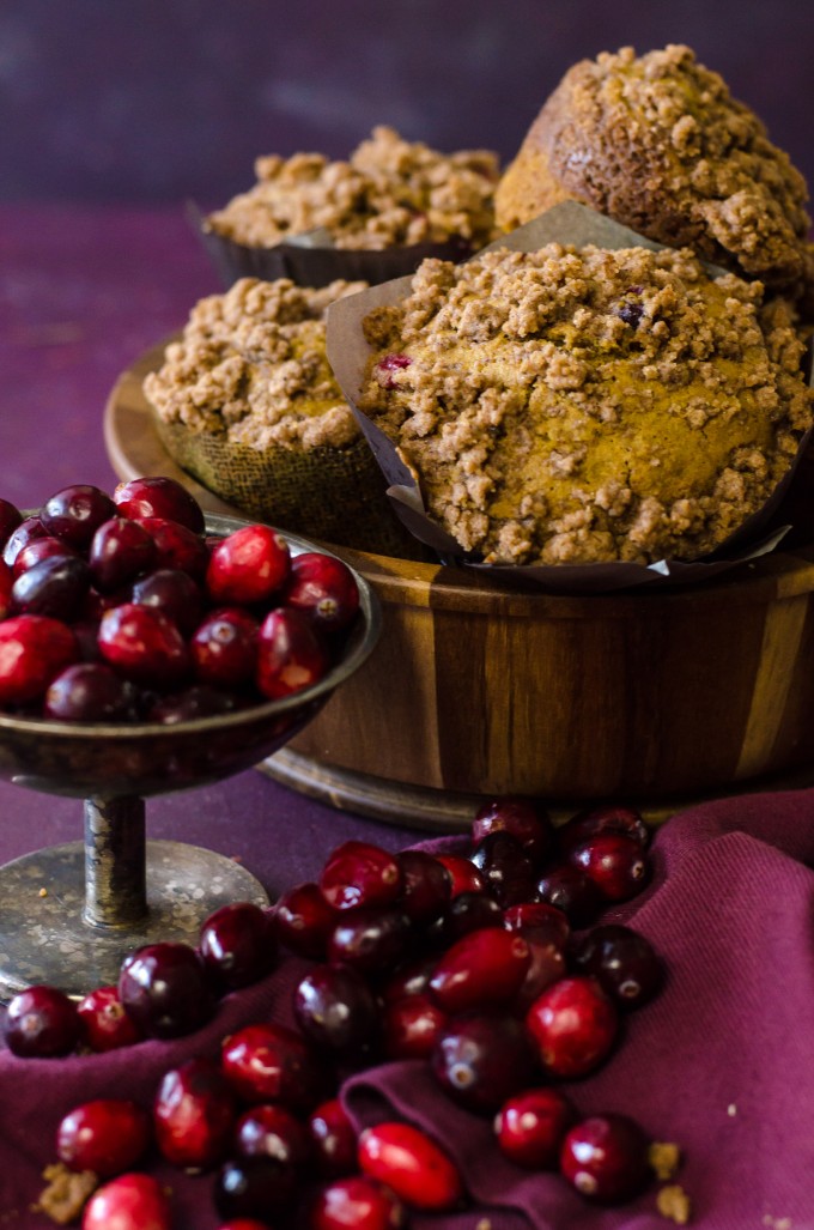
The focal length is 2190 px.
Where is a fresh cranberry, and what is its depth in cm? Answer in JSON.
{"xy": [194, 1114], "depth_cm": 37.4}
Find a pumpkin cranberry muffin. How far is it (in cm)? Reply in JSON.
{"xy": [368, 197], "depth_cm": 56.7}
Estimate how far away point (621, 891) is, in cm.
42.6
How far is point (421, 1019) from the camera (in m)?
0.39
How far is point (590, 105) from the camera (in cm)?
49.6
